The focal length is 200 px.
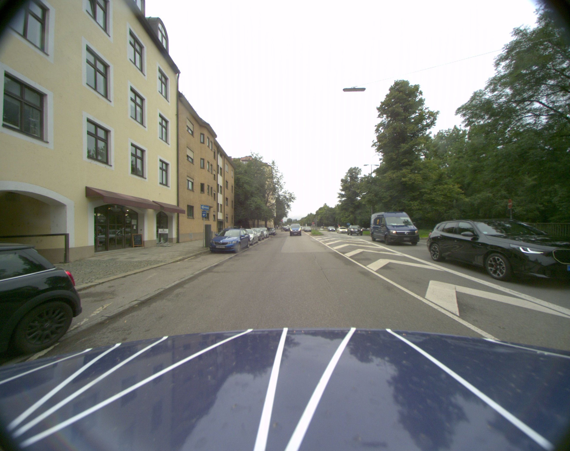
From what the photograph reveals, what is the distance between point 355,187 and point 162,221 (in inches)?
1693

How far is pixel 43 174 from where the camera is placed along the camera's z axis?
24.7 ft

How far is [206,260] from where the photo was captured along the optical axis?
998 centimetres

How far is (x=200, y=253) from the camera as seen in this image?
11941mm

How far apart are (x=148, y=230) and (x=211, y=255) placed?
5.41 metres

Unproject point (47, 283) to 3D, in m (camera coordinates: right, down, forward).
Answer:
(-3.37, 0.79, 2.83)

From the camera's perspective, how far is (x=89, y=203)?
30.5 feet

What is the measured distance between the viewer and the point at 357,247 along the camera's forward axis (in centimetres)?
1472

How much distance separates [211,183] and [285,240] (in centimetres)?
1118

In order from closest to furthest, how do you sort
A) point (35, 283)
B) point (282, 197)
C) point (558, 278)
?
point (35, 283), point (558, 278), point (282, 197)

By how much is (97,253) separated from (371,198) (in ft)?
90.3

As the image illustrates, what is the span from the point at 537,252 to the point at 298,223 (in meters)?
30.4

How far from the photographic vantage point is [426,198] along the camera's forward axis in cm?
2335

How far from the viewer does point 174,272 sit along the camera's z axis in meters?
7.42

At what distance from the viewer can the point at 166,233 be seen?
46.7 feet

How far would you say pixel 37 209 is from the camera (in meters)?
8.23

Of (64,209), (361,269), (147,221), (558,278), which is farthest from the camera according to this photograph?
(147,221)

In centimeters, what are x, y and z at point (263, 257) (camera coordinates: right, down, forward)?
(-124, 164, 1124)

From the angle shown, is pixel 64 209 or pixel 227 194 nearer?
pixel 64 209

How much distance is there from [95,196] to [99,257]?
9.89ft

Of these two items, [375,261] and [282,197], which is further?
[282,197]

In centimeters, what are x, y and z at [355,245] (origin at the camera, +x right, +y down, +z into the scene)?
(540, 140, 1564)
